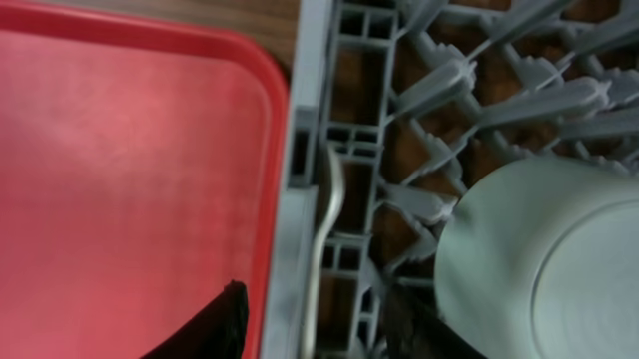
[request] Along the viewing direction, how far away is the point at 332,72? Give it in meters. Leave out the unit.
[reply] 0.20
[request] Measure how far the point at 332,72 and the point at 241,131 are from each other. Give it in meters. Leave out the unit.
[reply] 0.07
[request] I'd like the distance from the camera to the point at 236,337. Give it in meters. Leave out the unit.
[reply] 0.08
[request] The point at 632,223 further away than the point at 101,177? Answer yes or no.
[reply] no
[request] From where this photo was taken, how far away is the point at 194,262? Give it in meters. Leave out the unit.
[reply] 0.21
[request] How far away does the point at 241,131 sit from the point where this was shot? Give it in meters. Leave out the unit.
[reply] 0.21
